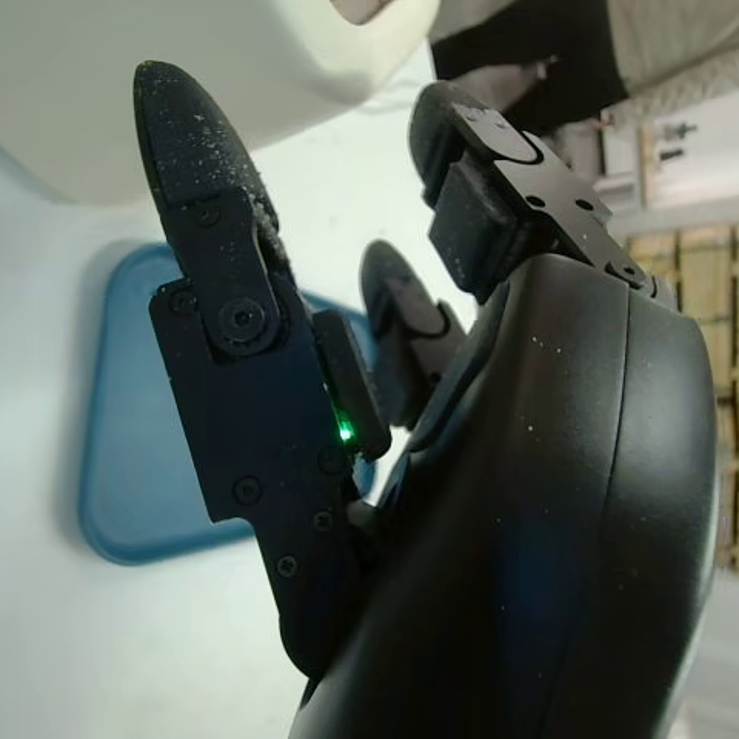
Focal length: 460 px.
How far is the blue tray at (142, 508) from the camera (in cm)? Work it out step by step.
Real size ≈ 13.3 cm
Edges: (104, 307), (173, 554)
Apparent size = sqrt((173 - 104)^2 + (554 - 307)^2) = 256 px
Distance from the camera = focal length * real size / apparent size = 460 * 13.3 / 256 = 23.9 cm
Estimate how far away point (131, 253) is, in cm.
23.0
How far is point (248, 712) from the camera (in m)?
0.296
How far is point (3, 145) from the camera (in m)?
0.181
